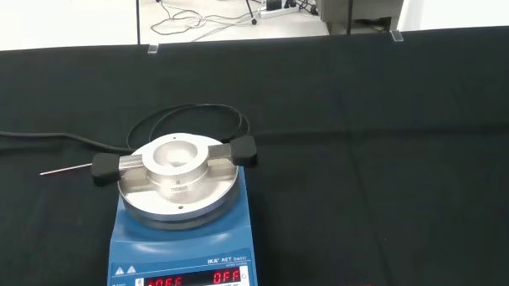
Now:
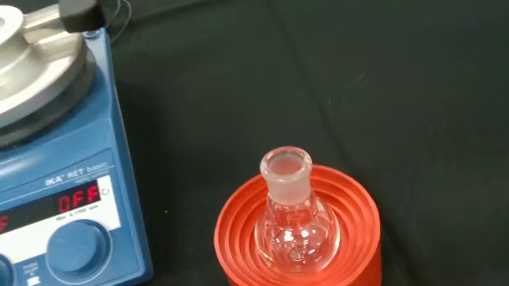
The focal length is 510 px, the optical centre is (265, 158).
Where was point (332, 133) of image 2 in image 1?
[385, 265]
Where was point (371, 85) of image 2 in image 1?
[415, 236]
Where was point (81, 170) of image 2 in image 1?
[230, 258]
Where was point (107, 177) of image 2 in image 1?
[245, 267]
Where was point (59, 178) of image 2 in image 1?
[216, 260]
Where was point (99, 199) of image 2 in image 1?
[239, 280]
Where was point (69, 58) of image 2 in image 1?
[230, 182]
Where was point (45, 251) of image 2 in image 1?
out of view
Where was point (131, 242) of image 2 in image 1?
out of view
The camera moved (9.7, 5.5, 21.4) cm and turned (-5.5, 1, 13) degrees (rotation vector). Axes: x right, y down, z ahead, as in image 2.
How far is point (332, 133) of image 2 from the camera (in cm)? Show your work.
Same point in image 1: (385, 265)
Lens distortion: small
Corrected for the turn = (385, 265) rotated by (5.5, -1, -13) degrees = (389, 187)
Disparity in x = 389 - 332 = 57 px
Pixels from centre = 389 - 265 = 124 px
Depth = (focal length * move right - pixels from centre * move ahead) / disparity = (510 * 9.7 - 124 * 21.4) / 57 = (4947 - 2653.6) / 57 = 2293.4 / 57 = 40.2 cm
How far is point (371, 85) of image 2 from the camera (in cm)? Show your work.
Same point in image 1: (415, 236)
Lens distortion: small
Corrected for the turn = (415, 236) rotated by (5.5, -1, -13) degrees = (412, 152)
Disparity in y = 152 - 85 = 67 px
Pixels from centre = 152 - 158 = -6 px
Depth = (focal length * move down - pixels from centre * move ahead) / disparity = (510 * 5.5 - (-6) * 21.4) / 67 = (2805 - (-128.4)) / 67 = 2933.4 / 67 = 43.8 cm
